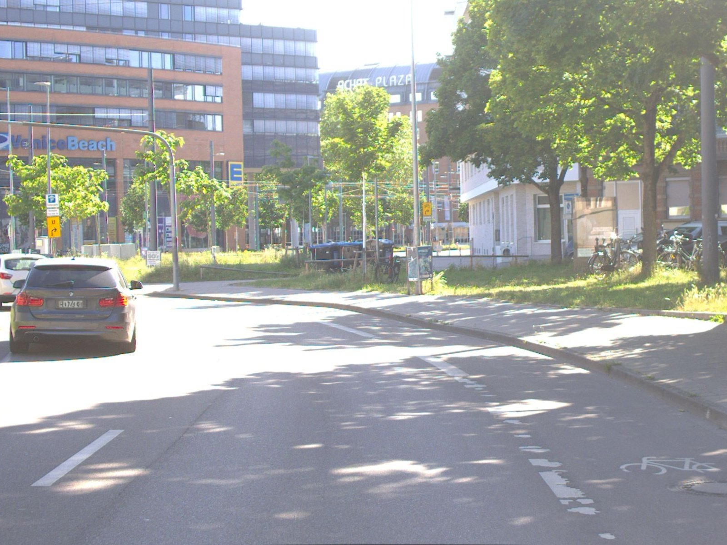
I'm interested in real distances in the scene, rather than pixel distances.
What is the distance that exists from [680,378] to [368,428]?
4834 mm

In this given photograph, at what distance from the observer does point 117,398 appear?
50.3 feet

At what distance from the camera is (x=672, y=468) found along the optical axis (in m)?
10.6

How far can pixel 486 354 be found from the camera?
21.6m

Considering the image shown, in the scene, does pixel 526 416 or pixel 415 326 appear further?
pixel 415 326

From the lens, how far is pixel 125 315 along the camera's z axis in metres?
21.8

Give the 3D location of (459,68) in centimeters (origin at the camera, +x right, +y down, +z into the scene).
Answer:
(373, -788, 6038)

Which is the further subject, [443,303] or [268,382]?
[443,303]

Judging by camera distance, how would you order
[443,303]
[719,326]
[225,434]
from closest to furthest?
[225,434]
[719,326]
[443,303]

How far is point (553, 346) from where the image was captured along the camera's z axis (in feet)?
74.5

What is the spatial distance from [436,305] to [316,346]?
1070cm

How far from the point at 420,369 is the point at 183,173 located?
4695 cm

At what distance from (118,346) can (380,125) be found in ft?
81.9

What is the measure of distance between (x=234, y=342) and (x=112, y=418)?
11.2m

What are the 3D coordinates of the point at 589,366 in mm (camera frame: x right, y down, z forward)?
(2846, 1182, 19587)

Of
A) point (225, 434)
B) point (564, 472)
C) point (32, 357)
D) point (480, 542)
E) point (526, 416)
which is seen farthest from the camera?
point (32, 357)

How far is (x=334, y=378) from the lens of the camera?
18.0 m

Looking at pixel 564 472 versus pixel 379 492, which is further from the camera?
pixel 564 472

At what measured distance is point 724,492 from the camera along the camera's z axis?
9641 mm

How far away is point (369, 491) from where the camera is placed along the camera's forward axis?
9.67 metres

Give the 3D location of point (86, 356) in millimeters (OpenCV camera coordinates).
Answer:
(-3752, 1132, 21123)

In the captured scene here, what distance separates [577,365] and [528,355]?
175 centimetres

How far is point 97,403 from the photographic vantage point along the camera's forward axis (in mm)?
14929
